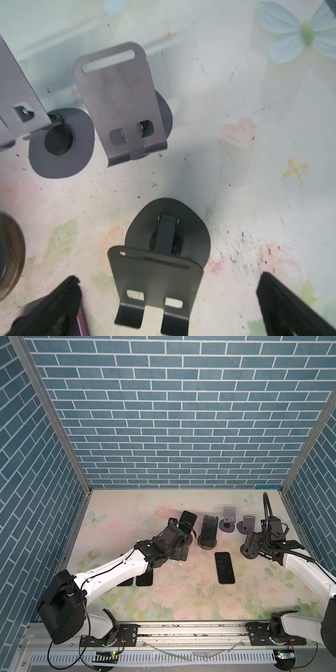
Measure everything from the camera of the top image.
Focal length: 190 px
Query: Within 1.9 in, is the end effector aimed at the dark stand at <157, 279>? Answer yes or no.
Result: Yes
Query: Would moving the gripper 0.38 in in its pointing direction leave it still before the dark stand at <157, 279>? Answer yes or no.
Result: Yes
